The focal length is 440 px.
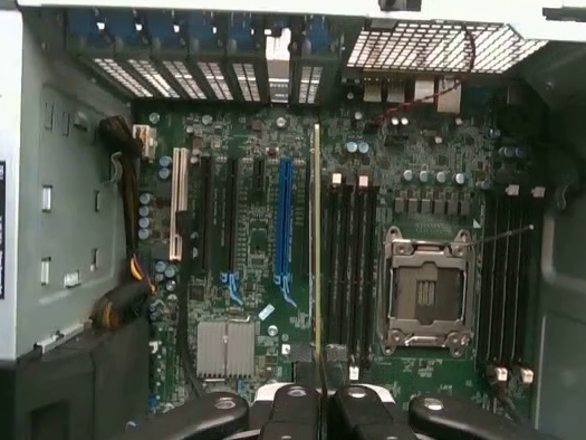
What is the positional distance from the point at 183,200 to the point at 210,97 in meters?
0.080

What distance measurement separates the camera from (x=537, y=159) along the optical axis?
35.2cm

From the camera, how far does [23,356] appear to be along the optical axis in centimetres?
20.9

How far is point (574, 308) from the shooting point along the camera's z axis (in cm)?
31.2

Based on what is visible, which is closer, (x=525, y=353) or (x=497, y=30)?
(x=497, y=30)

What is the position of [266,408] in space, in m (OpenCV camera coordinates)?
(-0.007, 0.046, 0.105)

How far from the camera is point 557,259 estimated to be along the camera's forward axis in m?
0.339

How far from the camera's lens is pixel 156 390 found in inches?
13.75

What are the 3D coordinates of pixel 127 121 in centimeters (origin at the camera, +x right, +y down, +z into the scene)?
(-12.6, -7.6, 33.5)

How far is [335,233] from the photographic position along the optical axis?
0.348 m

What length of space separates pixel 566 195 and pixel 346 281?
0.581 ft

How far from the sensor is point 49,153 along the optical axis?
0.230 m

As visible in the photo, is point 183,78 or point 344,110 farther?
point 344,110

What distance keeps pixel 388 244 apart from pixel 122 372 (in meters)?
0.213

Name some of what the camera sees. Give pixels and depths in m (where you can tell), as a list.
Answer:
- ram [316, 241]
- processor socket [425, 292]: 0.349 m

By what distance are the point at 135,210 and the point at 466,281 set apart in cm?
26.6

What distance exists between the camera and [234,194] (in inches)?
13.40

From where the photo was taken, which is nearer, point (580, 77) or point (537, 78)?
point (580, 77)
